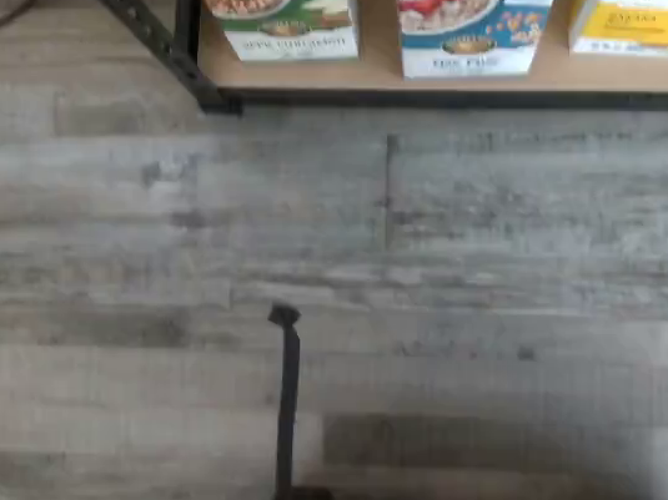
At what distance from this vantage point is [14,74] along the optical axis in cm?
93.2

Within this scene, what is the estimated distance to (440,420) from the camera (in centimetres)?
82.0

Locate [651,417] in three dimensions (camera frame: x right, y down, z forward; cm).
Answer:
(33.6, 17.7, 79.1)

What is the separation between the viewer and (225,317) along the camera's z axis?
86.6 cm

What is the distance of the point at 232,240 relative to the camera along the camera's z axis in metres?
0.873

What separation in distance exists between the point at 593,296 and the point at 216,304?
420mm

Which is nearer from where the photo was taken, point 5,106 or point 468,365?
point 468,365

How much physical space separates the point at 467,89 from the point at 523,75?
57mm

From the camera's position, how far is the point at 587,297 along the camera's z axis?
811 millimetres

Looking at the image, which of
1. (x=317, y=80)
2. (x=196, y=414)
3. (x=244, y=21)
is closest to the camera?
(x=244, y=21)

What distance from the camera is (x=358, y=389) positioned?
0.836m

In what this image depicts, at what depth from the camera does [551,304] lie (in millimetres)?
815

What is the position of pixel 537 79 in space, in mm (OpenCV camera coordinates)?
(206, -173, 768)

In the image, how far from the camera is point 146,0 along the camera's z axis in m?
0.913

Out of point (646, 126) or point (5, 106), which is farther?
point (5, 106)

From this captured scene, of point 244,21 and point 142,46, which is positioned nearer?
point 244,21

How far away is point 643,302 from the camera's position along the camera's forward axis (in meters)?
0.802

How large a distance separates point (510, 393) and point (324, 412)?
20.6 cm

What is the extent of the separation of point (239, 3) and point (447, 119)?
288 millimetres

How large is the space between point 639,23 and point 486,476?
479 mm

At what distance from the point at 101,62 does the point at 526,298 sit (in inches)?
22.41

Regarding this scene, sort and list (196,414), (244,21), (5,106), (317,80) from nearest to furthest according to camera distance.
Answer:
1. (244,21)
2. (317,80)
3. (196,414)
4. (5,106)

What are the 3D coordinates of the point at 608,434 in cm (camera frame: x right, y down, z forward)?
(29.2, 19.7, 79.5)
